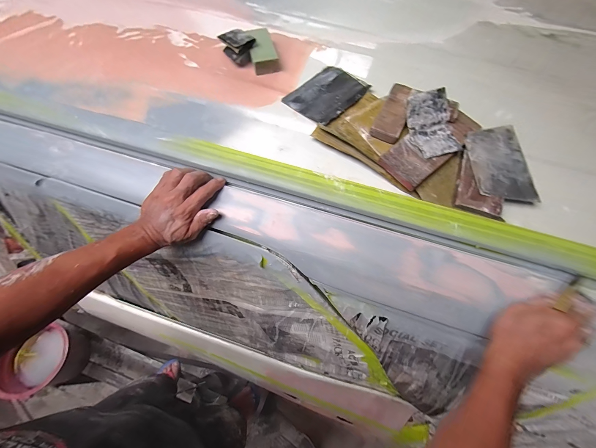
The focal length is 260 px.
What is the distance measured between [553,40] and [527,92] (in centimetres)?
23.2

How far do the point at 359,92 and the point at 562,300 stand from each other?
1.498 feet

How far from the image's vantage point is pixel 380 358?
488 mm

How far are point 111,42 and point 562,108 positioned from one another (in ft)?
3.085

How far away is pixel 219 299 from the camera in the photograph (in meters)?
0.575

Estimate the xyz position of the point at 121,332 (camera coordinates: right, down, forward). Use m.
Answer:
(-1.254, 0.768, 1.827)

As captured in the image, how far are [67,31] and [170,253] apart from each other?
0.548 m

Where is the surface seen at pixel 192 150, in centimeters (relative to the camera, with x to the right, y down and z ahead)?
(-18.0, -12.5, 43.9)

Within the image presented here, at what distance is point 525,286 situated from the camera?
38.7cm

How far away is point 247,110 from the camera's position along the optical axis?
1.592 ft

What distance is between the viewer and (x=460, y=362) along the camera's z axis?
462 millimetres

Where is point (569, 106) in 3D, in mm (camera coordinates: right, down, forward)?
(539, -234, 510)

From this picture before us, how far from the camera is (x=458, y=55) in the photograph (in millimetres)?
543

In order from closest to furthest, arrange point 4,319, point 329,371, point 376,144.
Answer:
1. point 4,319
2. point 376,144
3. point 329,371

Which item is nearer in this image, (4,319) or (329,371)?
(4,319)

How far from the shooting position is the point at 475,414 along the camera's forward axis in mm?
305

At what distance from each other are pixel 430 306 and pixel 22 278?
562 mm

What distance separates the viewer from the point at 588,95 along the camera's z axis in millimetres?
522

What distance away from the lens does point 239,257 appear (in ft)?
1.496

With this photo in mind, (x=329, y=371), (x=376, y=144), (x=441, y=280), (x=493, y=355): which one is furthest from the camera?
(x=329, y=371)

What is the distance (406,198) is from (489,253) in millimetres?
148

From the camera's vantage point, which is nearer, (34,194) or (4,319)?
(4,319)

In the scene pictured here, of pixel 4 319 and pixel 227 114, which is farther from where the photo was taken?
pixel 227 114
